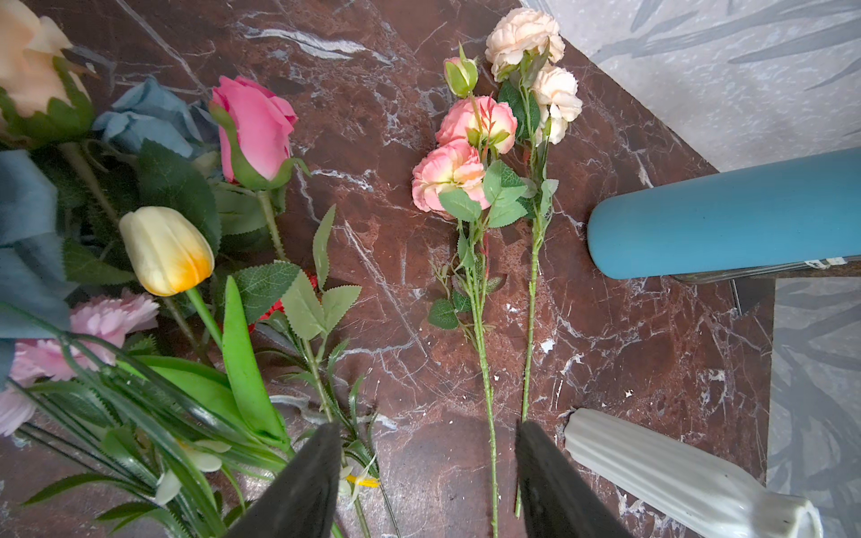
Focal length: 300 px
1. which way in the cam pic up or down so the jaws face the white vase located at [692, 484]
Down
2. How far sideways must you move the gripper to be aligned with the white vase located at [692, 484]?
21.3 cm right
3. Checking alignment with the blue vase located at [772, 214]: does the arm go left or right?
Right
